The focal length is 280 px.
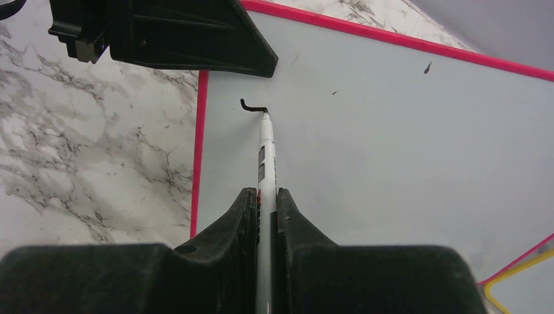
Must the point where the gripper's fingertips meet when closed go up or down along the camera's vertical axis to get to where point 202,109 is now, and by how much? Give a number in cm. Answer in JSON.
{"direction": "up", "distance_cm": 5.2}

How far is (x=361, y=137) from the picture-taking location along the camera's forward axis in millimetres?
216

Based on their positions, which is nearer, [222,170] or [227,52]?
[227,52]

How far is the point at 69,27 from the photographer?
116 mm

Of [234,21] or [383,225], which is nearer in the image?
[234,21]

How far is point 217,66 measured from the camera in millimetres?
160

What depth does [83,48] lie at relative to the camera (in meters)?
0.12

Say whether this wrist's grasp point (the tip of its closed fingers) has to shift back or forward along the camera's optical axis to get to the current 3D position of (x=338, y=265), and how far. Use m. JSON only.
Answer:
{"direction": "back", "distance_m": 0.117}

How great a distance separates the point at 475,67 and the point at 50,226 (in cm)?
45.1

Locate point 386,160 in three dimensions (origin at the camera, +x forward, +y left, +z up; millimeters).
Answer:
(234, -89, -2)

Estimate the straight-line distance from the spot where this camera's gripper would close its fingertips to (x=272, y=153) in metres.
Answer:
0.03

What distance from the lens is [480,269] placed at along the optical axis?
1.255 ft

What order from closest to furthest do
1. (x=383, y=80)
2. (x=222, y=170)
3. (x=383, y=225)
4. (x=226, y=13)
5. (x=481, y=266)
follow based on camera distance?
(x=226, y=13) → (x=383, y=80) → (x=222, y=170) → (x=383, y=225) → (x=481, y=266)

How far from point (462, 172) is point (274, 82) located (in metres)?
0.19

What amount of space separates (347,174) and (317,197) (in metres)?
0.04

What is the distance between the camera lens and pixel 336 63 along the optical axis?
0.18 m

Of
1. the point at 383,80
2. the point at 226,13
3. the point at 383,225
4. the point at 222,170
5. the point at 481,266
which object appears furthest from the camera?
the point at 481,266

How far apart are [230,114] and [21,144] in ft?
1.06

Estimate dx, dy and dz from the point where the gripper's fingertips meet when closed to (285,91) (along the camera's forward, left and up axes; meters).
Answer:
(0.039, -0.009, 0.063)

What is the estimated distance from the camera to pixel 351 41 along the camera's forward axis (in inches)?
6.69

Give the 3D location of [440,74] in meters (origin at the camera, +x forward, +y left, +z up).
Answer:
(0.188, -0.108, 0.056)

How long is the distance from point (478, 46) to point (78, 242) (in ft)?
2.49

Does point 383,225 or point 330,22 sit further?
point 383,225

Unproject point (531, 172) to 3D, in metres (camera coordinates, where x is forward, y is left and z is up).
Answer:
(0.261, -0.235, -0.013)

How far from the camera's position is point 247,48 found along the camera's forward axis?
0.16 metres

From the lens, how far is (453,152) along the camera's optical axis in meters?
0.23

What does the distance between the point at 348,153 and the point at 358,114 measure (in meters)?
0.04
